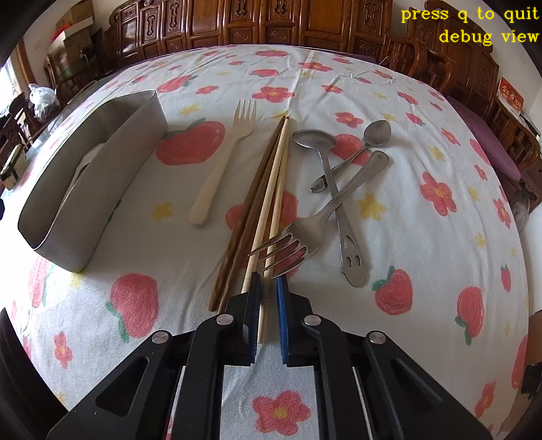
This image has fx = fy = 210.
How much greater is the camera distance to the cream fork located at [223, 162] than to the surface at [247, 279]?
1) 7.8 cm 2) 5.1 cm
2) 5.1 cm

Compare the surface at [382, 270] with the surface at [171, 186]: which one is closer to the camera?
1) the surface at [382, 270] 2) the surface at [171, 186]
1) the surface at [382, 270]

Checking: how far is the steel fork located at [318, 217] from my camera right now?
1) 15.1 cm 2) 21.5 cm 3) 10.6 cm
1) 15.1 cm

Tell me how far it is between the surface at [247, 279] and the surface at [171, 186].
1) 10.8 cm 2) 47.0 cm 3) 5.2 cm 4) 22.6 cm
1) 10.8 cm

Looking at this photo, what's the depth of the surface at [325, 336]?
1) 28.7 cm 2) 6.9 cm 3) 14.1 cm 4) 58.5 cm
2) 6.9 cm

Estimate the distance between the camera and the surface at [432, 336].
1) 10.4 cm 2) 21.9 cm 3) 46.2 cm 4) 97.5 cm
1) 10.4 cm

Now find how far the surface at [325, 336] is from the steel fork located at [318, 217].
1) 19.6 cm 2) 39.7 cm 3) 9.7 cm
3) 9.7 cm

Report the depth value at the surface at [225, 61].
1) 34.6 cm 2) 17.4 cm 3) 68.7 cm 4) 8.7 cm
1) 34.6 cm

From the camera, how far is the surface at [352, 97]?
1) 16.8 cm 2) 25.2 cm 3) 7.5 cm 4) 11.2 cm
2) 25.2 cm

